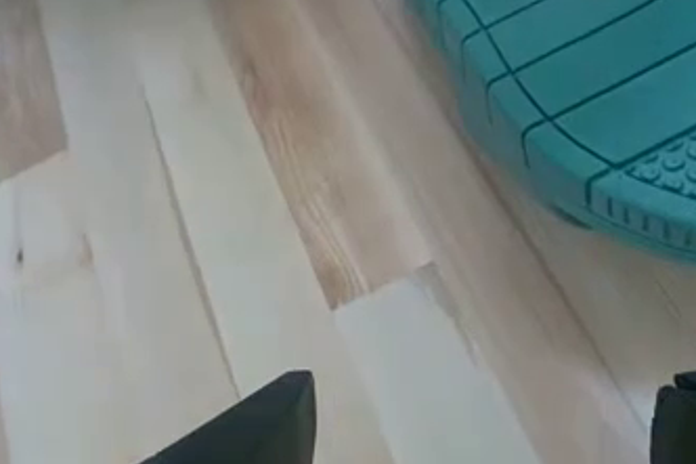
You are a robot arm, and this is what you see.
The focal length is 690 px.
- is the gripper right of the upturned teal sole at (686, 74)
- No.
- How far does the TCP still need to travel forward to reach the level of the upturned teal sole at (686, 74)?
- About 9.9 centimetres.
